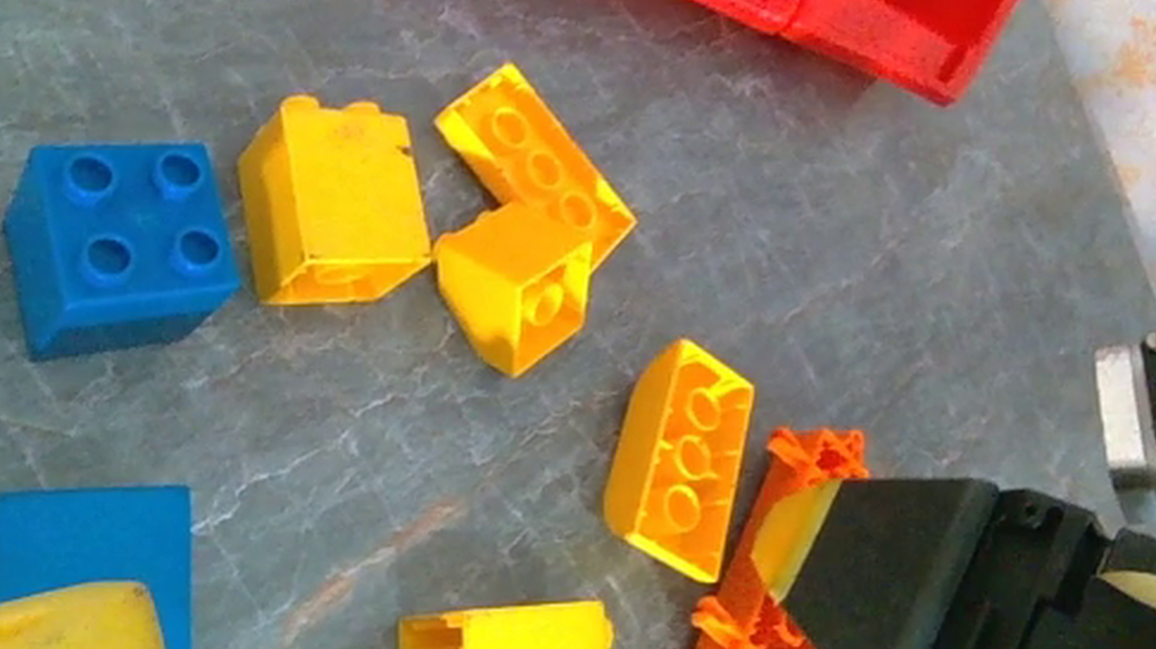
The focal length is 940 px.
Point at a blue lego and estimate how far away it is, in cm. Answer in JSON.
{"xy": [122, 255], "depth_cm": 17.1}
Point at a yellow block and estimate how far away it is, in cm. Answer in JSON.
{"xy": [498, 124], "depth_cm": 28.4}
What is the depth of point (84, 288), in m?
0.17
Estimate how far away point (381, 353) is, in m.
0.24
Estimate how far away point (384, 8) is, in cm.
28.0
